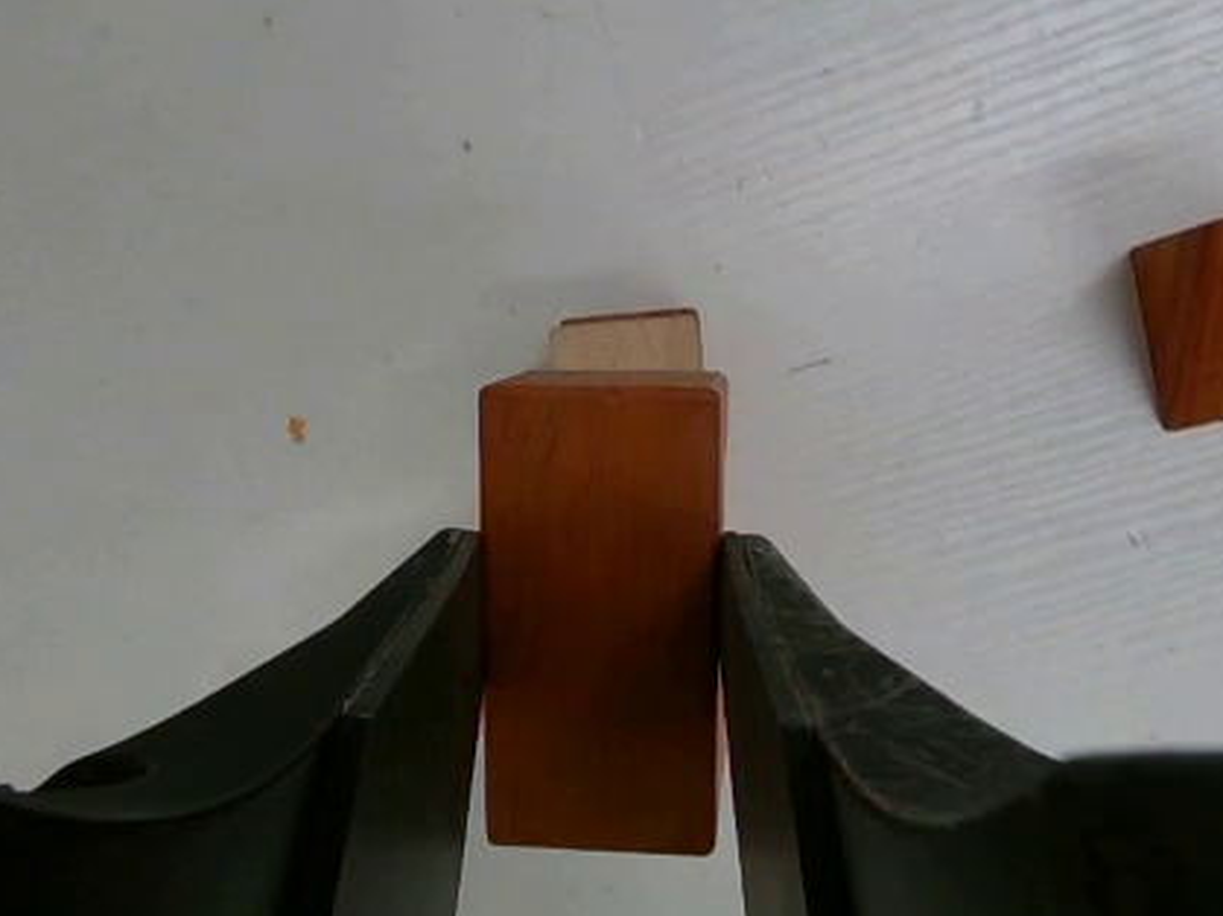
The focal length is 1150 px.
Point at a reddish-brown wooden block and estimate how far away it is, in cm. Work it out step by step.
Pixel: (599, 465)
Edges: (604, 374), (604, 847)
Apparent span = 847 − 374 = 473 px
Actual span ≈ 6.0 cm
Distance from the camera = focal length × actual span ÷ apparent span = 1150 × 6.0 ÷ 473 = 14.6 cm
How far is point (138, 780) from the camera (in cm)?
7.0
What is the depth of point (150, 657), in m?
0.269
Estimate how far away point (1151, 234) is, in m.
0.250
